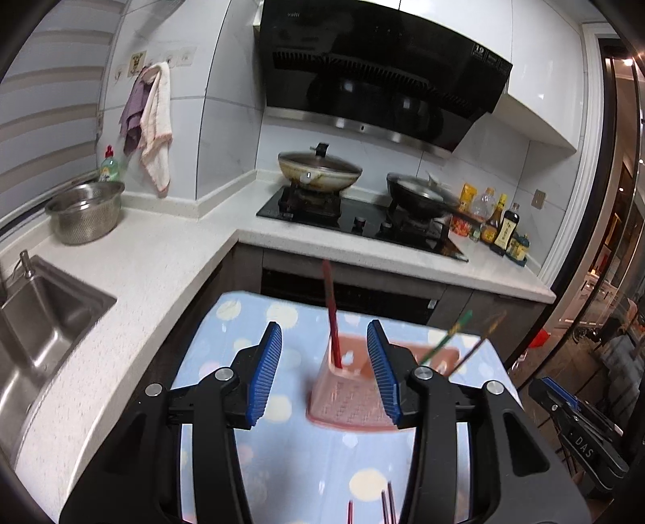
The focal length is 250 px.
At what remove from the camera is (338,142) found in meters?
1.071

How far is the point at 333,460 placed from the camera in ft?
0.847

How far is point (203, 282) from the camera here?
48.6cm

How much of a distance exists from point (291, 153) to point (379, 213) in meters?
0.443

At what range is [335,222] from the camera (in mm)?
828

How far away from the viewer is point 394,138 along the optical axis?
3.261ft

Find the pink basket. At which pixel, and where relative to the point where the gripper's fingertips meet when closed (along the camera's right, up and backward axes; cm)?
(346,403), offset (2.9, -13.8, -13.7)

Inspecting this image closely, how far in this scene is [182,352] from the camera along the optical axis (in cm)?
38.4

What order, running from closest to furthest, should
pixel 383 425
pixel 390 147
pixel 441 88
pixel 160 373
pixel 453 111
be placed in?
pixel 383 425, pixel 160 373, pixel 441 88, pixel 453 111, pixel 390 147

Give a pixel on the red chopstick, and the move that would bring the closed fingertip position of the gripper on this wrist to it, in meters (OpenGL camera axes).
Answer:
(332, 318), offset (0.011, -0.028, -0.141)

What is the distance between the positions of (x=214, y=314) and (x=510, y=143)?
1.559m

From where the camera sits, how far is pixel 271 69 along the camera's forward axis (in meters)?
0.752

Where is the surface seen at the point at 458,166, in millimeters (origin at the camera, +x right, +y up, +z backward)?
(698, 490, -1076)

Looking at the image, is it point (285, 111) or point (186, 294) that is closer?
point (186, 294)

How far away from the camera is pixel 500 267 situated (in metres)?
0.852

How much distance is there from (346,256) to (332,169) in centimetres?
32.4

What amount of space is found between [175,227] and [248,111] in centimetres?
56.7

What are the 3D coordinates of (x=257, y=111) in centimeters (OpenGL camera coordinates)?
(-29.0, 66.5, -92.3)

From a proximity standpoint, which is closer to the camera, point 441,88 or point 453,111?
point 441,88
